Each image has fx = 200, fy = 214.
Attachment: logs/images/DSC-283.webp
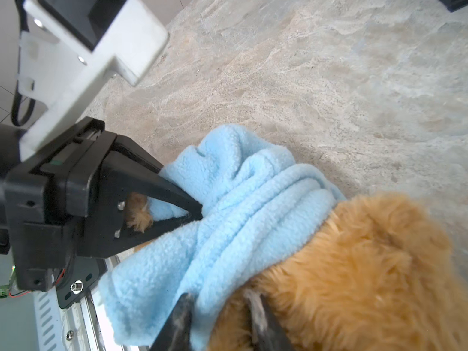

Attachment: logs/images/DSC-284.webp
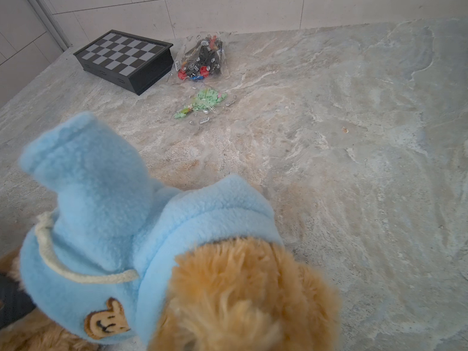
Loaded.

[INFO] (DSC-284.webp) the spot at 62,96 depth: 0.464 m
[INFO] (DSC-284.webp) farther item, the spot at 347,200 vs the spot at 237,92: the spot at 237,92
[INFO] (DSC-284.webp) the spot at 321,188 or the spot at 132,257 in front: the spot at 132,257
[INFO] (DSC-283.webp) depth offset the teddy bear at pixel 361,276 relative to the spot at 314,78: -0.187 m
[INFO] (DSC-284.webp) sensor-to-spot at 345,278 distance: 0.201 m
